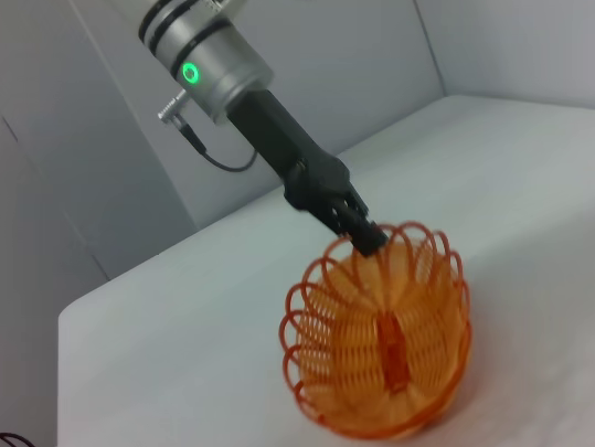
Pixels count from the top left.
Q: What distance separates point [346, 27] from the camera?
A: roughly 95.4 centimetres
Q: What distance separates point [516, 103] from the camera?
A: roughly 86.0 centimetres
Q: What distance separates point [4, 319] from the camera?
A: roughly 138.2 centimetres
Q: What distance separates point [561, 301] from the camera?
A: roughly 47.8 centimetres
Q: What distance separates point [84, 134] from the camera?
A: roughly 129.2 centimetres
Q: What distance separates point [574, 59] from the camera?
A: roughly 73.0 centimetres
